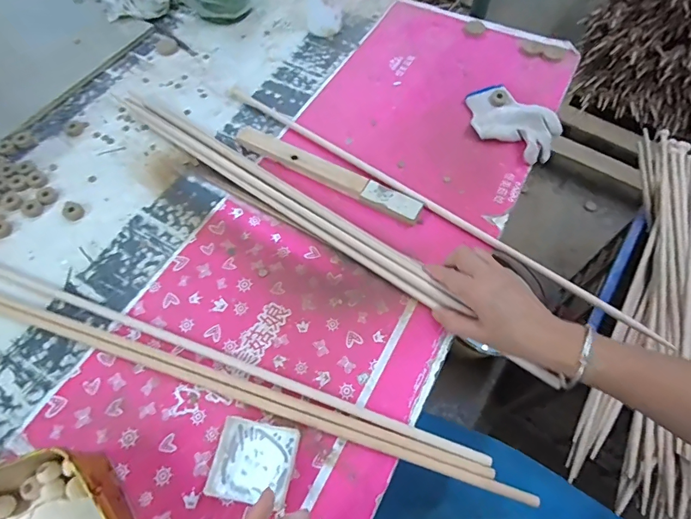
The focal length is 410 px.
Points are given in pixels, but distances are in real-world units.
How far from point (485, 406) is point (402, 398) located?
71.4 centimetres

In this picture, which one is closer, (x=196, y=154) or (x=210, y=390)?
(x=210, y=390)

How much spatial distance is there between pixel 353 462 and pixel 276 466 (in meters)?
0.08

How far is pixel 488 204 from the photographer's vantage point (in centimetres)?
56.4

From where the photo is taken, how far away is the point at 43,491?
1.242 feet

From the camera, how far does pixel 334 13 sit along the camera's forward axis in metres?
0.72

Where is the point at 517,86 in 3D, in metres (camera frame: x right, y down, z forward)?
(0.279, -0.280, 0.672)

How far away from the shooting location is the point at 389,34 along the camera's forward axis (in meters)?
0.74

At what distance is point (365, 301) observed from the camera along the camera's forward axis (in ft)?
1.63

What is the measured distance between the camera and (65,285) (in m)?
0.51

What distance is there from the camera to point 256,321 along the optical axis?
1.599 ft

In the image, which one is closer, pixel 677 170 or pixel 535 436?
pixel 677 170

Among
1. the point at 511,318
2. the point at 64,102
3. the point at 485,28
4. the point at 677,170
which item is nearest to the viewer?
the point at 511,318

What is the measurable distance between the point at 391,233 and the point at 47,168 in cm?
50.1

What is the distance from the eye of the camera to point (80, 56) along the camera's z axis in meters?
0.72

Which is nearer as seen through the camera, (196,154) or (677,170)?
(196,154)

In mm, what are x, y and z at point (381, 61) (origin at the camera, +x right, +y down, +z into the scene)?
(63, -343, 716)

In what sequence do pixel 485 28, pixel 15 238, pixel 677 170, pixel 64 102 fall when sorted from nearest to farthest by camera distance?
pixel 15 238 → pixel 64 102 → pixel 485 28 → pixel 677 170

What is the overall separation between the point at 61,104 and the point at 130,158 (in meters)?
0.18

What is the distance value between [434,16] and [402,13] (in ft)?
0.19

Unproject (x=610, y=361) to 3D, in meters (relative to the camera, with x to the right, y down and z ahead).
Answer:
(0.241, 0.092, 0.376)

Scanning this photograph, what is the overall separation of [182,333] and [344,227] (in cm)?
23.3

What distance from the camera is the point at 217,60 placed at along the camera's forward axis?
719 mm
